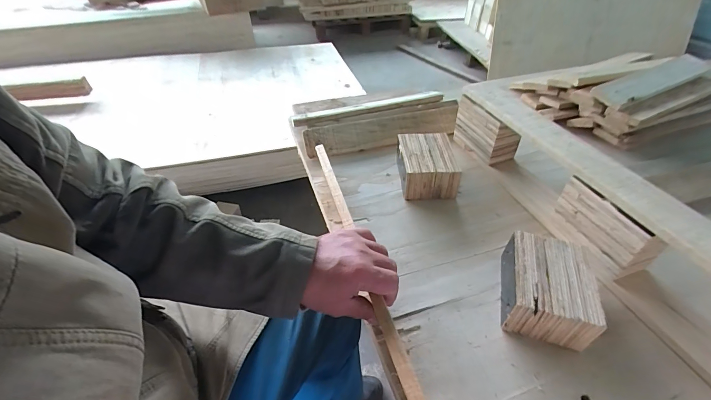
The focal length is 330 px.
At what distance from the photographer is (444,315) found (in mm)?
430

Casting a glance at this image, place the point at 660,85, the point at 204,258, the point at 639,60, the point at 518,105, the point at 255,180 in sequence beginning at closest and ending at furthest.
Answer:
1. the point at 204,258
2. the point at 518,105
3. the point at 660,85
4. the point at 639,60
5. the point at 255,180

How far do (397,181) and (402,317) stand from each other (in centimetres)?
28.3

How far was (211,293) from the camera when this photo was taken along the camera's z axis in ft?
1.151

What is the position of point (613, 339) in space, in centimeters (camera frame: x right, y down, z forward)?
(32.0, 17.2, 41.0)

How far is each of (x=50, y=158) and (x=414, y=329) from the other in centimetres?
39.5

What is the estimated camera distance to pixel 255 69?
91.95 inches

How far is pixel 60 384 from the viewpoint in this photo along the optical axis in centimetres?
15.2

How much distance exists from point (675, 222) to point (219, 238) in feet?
1.693

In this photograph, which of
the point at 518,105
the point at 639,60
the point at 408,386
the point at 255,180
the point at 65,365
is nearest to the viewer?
the point at 65,365

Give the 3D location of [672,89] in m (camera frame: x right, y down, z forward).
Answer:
(0.736, -0.255, 0.768)

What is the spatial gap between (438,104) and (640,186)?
49.6cm

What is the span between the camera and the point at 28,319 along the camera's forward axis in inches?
6.20

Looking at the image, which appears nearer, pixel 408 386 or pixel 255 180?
pixel 408 386

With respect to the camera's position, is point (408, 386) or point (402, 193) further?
point (402, 193)

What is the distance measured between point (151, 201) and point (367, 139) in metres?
0.474

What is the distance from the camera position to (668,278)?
45.6 centimetres

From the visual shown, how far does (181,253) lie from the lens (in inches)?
13.38

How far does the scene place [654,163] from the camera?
2.197 ft

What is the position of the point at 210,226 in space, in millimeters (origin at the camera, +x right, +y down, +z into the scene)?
(-157, 29, 358)

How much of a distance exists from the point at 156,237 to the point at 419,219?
38.9cm

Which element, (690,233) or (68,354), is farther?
(690,233)

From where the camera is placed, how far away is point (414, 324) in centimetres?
41.9
